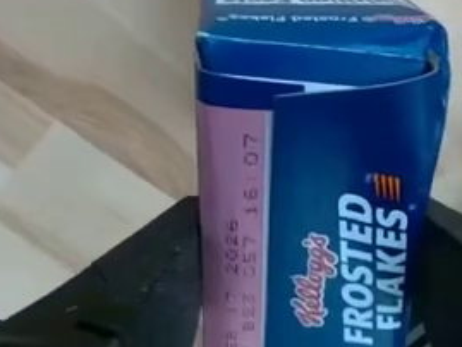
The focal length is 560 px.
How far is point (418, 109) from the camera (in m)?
0.086
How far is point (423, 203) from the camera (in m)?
0.093
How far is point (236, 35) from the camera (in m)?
0.084
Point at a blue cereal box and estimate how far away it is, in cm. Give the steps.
Location: (322, 50)
Edges: (200, 175), (433, 175)
Apparent size = 433 - 200 = 233 px
Real size ≈ 3.8 cm
Distance = focal length × real size / apparent size = 560 × 3.8 / 233 = 9.1 cm
